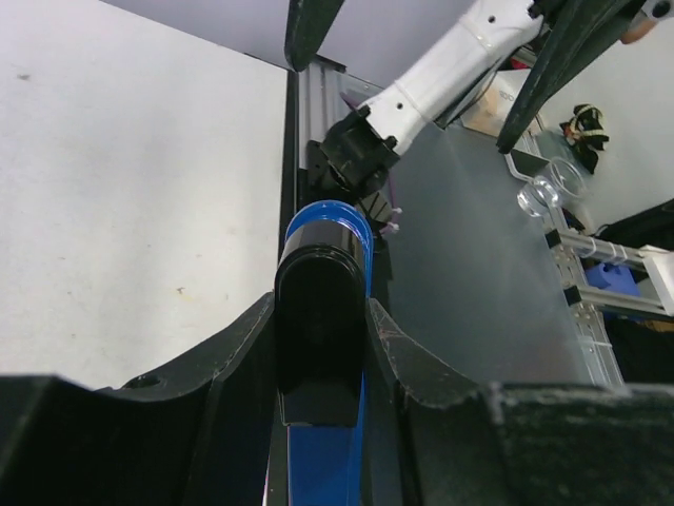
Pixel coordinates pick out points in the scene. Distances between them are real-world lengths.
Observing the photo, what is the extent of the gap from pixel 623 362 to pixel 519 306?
0.386m

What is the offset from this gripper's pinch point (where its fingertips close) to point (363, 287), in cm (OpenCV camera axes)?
(1.4, -0.8, -2.6)

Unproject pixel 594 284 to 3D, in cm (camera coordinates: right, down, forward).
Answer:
(50.8, 5.2, 80.2)

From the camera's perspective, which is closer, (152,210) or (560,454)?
(560,454)

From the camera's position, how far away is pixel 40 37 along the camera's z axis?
1.665 ft

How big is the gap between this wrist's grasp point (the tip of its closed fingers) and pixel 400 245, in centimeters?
48.0

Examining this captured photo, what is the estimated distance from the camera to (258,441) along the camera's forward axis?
110 millimetres

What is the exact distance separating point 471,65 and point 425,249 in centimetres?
28.5

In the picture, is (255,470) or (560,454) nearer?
(560,454)

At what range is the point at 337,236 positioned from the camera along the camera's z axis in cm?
12.9

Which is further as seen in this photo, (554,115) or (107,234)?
(554,115)

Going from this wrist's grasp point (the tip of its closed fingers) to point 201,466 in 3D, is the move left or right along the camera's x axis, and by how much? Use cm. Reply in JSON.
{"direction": "left", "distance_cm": 1.6}

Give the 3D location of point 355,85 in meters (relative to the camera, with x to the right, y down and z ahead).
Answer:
(0.037, -0.311, 0.748)

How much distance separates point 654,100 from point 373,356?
9.172 feet

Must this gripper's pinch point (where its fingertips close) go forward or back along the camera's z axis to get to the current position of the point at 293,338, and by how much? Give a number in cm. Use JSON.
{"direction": "back", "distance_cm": 2.4}

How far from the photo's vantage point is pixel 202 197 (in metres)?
0.506

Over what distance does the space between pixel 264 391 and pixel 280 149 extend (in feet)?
1.714

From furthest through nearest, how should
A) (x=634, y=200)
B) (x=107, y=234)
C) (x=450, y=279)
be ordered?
1. (x=634, y=200)
2. (x=450, y=279)
3. (x=107, y=234)

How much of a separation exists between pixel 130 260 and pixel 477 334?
1.540 ft

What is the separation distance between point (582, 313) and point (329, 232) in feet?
2.468

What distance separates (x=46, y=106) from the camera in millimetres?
470

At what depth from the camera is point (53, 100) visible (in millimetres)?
477

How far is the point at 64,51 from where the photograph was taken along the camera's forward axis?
0.514m

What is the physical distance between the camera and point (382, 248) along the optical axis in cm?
59.5

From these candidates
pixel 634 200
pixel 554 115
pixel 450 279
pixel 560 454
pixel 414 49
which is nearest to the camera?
pixel 560 454

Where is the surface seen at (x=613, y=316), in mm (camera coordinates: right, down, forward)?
(607, 129, 893)

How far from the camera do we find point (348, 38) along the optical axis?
700 millimetres
